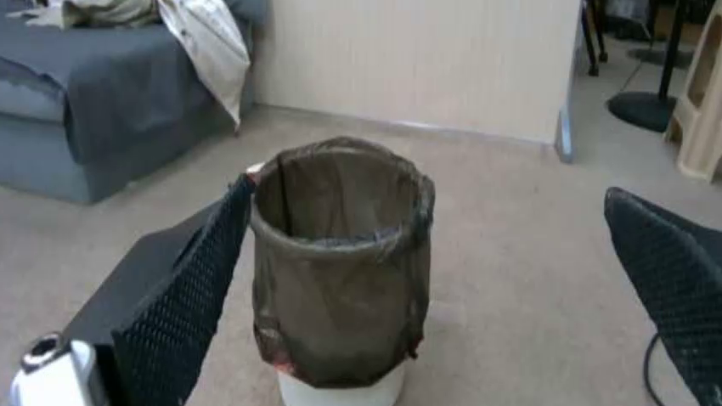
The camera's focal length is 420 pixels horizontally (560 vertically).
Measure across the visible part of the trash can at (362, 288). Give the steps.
Real span ≈ 22.3 cm
Edges: (253, 282), (428, 292)
Span in the image = √((428 − 253)² + (292 − 282)²) = 175 px
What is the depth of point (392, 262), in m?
0.473
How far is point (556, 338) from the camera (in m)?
0.730
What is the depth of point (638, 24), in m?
3.239
